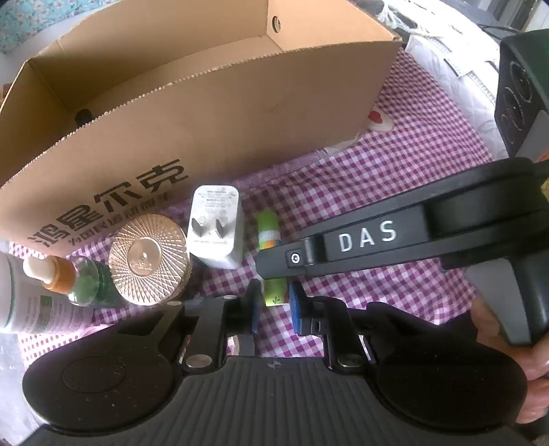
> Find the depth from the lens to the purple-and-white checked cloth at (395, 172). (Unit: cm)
22.0
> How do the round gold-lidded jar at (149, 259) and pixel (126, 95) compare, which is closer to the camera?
round gold-lidded jar at (149, 259)
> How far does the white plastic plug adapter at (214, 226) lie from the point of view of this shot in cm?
15.1
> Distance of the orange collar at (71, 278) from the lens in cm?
11.8
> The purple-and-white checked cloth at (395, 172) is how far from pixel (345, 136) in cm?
5.8
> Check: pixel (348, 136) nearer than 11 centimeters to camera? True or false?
false
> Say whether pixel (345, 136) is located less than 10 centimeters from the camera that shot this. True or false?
false
